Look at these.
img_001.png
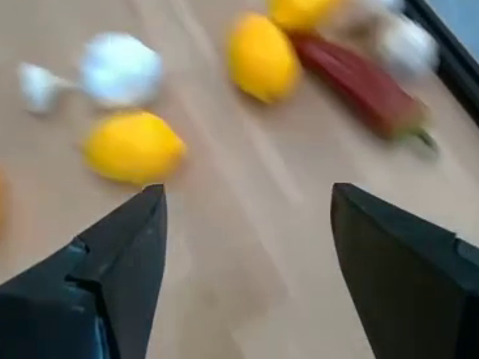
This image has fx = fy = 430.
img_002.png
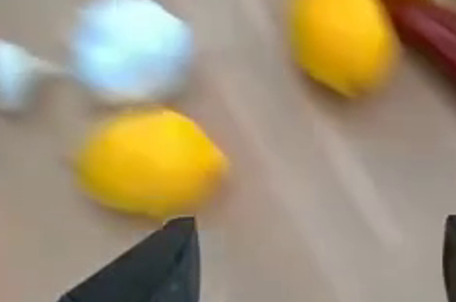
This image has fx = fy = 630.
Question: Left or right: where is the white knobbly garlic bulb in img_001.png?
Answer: left

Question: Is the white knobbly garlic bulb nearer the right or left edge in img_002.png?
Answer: left

